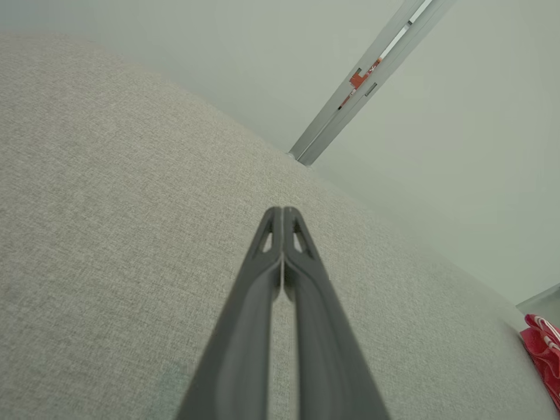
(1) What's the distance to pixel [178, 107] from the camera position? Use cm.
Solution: The depth is 34.9 centimetres.
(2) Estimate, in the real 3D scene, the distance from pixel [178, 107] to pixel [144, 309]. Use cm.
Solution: It comes to 26.3 centimetres.
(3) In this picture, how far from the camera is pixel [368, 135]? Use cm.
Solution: The depth is 72.3 centimetres.
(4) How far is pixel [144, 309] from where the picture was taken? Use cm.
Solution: It's 17.3 centimetres away.
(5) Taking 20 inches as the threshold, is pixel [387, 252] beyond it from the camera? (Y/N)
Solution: N
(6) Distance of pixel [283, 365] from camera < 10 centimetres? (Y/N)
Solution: N
